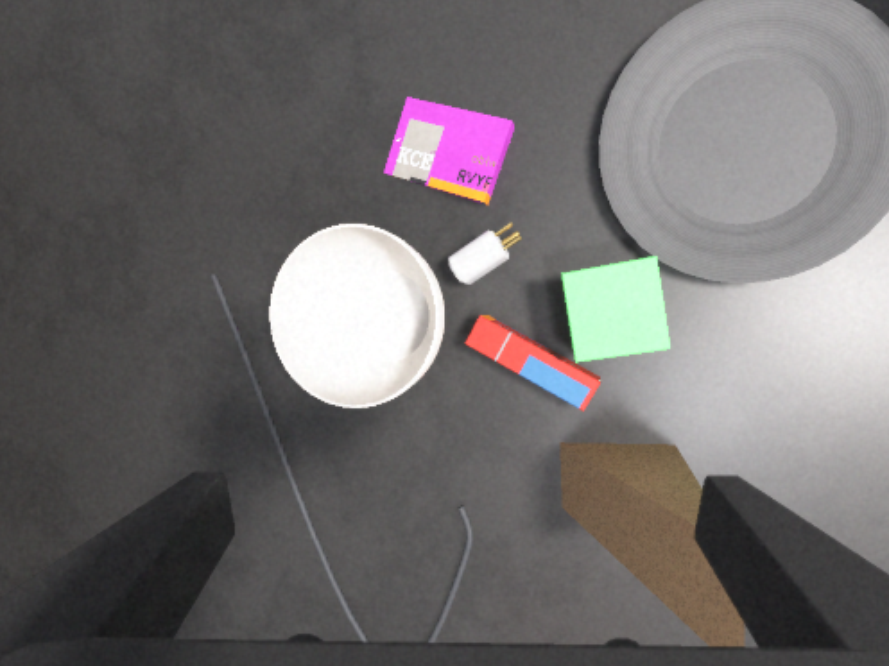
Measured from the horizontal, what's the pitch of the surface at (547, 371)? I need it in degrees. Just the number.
0
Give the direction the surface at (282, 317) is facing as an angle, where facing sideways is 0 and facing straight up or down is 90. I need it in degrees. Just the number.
7
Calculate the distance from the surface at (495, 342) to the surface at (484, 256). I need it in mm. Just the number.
66
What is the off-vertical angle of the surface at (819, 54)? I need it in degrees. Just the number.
69
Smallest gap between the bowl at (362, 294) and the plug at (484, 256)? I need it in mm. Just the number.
14
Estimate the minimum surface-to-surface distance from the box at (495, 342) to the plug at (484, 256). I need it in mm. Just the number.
28
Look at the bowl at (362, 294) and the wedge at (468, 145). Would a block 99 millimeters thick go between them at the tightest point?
no
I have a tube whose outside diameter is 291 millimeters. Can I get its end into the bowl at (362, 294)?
no
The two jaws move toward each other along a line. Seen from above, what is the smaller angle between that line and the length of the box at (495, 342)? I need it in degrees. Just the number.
28
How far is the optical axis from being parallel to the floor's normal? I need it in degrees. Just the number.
16
